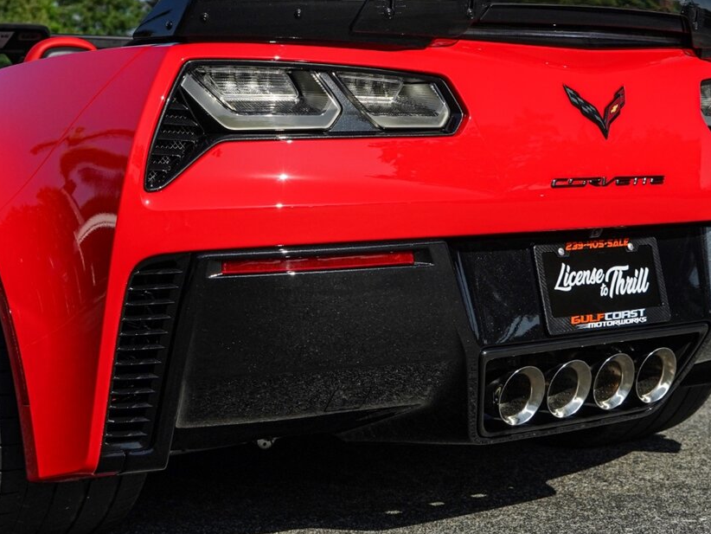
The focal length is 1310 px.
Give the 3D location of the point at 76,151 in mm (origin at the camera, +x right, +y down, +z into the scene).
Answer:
(-538, -224, 2526)

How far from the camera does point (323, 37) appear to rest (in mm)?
2587

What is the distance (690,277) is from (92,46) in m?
1.99

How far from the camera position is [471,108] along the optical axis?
8.79 feet

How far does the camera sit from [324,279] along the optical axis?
2521 mm

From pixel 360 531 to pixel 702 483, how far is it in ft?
3.16

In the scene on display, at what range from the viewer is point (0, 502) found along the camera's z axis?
8.98 ft

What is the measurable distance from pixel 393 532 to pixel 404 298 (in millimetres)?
717

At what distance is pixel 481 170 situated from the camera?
2.64m

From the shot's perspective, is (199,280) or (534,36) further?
(534,36)

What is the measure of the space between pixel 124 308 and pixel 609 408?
114 centimetres

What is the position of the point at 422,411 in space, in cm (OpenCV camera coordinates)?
(14, 30, 272)

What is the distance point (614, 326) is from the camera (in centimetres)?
288

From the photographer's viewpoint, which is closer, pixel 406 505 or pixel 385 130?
pixel 385 130

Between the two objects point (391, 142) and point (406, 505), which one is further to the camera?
point (406, 505)

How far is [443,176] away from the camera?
8.54 feet

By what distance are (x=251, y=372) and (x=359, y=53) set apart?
672mm

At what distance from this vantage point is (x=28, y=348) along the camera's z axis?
2575 mm

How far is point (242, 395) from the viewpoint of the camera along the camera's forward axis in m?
2.56

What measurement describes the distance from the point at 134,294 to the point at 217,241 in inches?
7.3

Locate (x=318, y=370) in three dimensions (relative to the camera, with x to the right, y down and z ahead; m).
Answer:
(-0.07, 0.20, 2.59)
